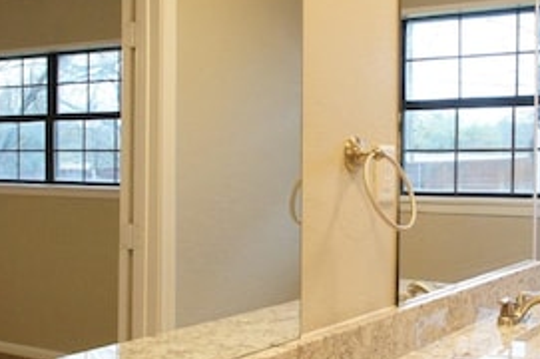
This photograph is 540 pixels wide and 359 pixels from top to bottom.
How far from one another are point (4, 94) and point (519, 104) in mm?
1997

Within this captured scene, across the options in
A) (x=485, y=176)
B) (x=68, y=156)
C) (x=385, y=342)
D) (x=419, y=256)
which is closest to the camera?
(x=68, y=156)

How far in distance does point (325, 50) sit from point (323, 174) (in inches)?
10.5

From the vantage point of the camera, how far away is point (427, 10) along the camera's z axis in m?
1.99

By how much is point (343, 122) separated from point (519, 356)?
72 cm

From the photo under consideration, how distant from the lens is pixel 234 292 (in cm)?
142

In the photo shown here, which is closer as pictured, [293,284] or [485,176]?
[293,284]

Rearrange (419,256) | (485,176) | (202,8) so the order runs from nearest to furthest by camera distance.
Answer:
(202,8)
(419,256)
(485,176)

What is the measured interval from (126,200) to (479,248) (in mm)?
1458

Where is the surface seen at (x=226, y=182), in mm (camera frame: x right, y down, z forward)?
(-76, 4, 1409)

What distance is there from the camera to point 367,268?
172 cm

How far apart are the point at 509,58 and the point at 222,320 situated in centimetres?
166

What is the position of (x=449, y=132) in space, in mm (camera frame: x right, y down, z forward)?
(561, -146, 2271)

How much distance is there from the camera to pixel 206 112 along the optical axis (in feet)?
4.47

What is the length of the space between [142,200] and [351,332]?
0.59m

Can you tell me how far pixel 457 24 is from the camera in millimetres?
2213

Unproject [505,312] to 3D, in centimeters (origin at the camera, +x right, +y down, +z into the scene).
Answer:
(67, 38, 207)

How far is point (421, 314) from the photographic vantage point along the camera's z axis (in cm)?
186

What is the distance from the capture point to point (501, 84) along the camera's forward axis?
8.25ft

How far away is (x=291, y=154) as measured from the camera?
1504mm

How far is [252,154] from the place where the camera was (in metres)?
1.44

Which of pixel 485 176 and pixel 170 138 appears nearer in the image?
pixel 170 138
